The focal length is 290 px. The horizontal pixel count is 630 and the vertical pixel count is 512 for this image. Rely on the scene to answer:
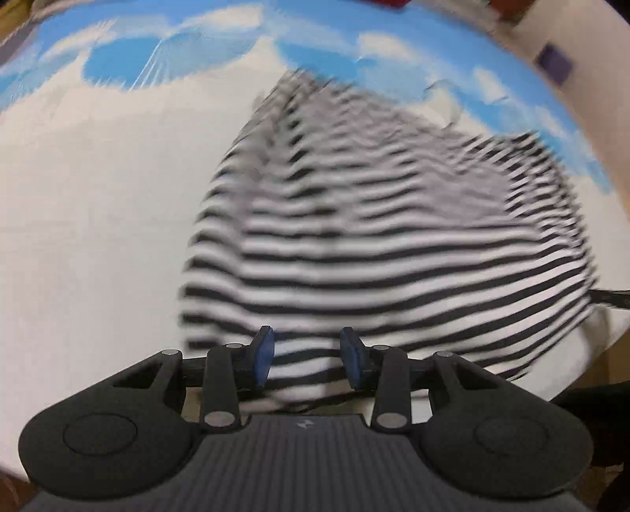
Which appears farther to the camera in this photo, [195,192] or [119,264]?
[195,192]

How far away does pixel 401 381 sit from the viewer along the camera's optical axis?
7.8 cm

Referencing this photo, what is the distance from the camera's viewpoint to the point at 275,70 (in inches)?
12.46

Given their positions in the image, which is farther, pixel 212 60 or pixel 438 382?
pixel 212 60

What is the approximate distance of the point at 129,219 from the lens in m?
0.198

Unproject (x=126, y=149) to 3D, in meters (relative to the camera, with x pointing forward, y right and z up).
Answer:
(0.223, -0.172, 0.107)

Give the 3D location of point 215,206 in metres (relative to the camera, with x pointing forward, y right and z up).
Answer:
(0.217, -0.072, 0.044)

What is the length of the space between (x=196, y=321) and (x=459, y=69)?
719 millimetres

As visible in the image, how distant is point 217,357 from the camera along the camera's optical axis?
9.2 cm

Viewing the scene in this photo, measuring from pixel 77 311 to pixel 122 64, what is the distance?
1.126ft

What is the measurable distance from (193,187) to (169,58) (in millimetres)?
247

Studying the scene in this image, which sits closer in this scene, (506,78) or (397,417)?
(397,417)

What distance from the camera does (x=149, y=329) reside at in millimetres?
172

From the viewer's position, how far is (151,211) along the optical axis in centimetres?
20.6

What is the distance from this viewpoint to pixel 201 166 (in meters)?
0.232

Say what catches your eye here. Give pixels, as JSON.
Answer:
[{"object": "black-and-white striped garment", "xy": [393, 236]}]

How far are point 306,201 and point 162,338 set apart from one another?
15.1cm

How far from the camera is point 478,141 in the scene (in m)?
0.337
